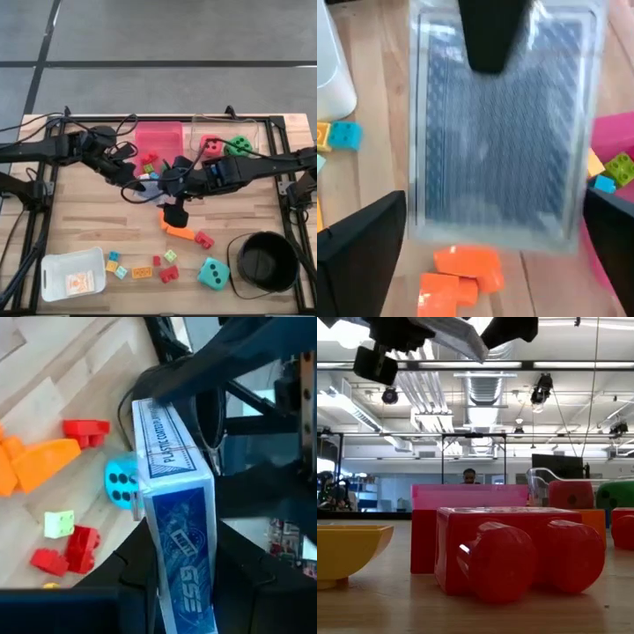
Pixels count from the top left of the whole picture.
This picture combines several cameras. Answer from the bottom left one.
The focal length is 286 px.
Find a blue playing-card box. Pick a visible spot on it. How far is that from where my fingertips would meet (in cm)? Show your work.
Where the fingertips would meet: pixel (181, 528), depth ≈ 11.0 cm
Blue playing-card box: pixel (174, 520), depth ≈ 7.5 cm
Ahead = object depth - fingertip depth = 7.5 - 11.0 = -3.5 cm
Right of the fingertips ≈ -0.5 cm
Down from the fingertips ≈ -0.8 cm
Total distance = sqrt(ahead^2 + right^2 + down^2) = sqrt((-3.5)^2 + (-0.5)^2 + (-0.8)^2) = 3.6 cm
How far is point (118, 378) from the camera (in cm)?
48.8
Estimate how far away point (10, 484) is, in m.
0.288
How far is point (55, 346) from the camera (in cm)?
36.9
